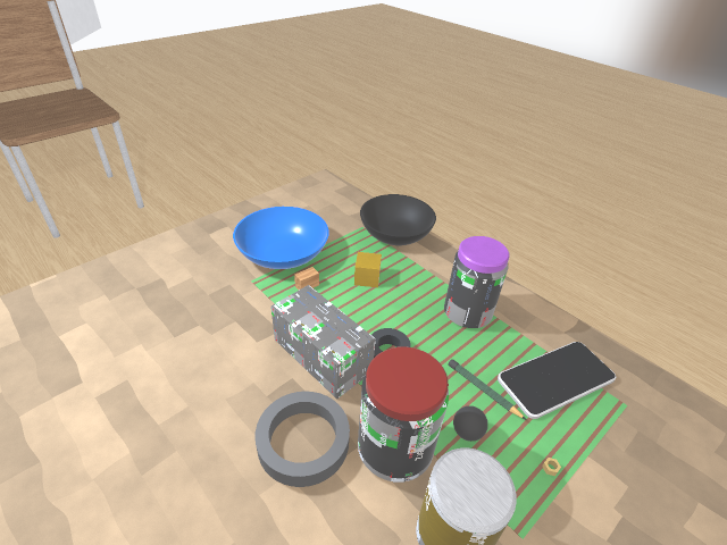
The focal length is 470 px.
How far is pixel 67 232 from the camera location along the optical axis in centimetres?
211.3

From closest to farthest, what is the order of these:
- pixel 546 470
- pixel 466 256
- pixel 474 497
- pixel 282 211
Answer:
1. pixel 474 497
2. pixel 546 470
3. pixel 466 256
4. pixel 282 211

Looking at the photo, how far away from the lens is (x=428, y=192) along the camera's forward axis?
2.521 m

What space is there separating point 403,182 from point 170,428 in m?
2.195

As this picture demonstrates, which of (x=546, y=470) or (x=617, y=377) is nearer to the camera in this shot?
(x=546, y=470)

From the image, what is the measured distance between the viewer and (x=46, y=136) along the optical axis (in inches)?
72.76

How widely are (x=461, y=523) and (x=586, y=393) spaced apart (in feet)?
1.023

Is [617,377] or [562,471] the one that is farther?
[617,377]

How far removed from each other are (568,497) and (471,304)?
25.8 centimetres

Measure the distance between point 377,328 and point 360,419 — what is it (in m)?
0.207

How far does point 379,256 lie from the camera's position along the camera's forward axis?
75.4cm

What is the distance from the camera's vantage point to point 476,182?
8.624ft

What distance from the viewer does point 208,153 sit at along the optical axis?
8.977 ft

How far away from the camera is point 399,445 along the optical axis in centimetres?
46.1

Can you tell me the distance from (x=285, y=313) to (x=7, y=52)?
7.052 feet

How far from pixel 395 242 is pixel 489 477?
1.497ft

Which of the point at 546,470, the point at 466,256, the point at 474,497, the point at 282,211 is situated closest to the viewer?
the point at 474,497

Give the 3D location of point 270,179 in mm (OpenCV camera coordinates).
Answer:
(-500, -500, 2544)

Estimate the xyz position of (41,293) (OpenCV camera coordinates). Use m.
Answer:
(-0.486, 0.032, 0.711)

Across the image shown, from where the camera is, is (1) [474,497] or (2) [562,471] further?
(2) [562,471]

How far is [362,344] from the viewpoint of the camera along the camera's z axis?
0.574 meters

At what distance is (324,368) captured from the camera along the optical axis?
0.579 m

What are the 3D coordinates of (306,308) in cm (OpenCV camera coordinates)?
(-7.5, 4.7, 61.6)
